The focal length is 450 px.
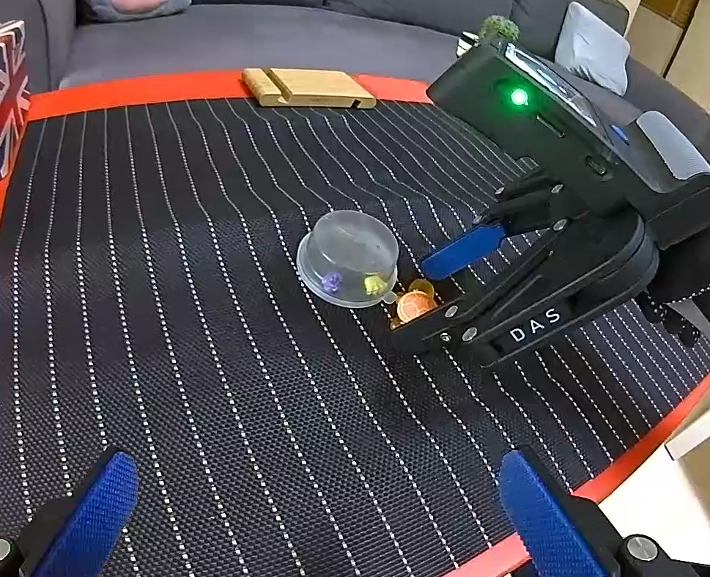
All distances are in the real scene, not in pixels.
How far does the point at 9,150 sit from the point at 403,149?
0.348 metres

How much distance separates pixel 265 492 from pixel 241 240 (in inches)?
5.90

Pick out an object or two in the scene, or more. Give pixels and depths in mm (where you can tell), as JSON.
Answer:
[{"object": "wooden stand", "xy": [307, 89], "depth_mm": 431}, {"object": "turtle", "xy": [415, 303]}, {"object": "cup", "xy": [347, 257], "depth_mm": 245}]

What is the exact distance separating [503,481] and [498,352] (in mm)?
71

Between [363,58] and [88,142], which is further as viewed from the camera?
[363,58]

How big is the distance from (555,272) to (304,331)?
5.05 inches

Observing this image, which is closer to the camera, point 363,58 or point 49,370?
point 49,370

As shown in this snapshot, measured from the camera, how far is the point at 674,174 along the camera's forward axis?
0.134 metres

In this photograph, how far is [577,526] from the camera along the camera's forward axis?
0.073 metres

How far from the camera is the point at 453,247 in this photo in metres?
0.262

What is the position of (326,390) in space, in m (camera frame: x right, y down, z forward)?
(-0.013, 0.048, 0.209)

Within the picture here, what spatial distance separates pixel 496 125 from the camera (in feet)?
0.453

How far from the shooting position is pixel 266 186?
314 mm

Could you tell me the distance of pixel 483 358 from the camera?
175 mm

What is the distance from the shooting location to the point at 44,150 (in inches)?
11.51

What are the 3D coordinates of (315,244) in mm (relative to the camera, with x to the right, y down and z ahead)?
(-21, -24, 243)

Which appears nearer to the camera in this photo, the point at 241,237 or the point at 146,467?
the point at 146,467

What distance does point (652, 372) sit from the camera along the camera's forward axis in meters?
0.285
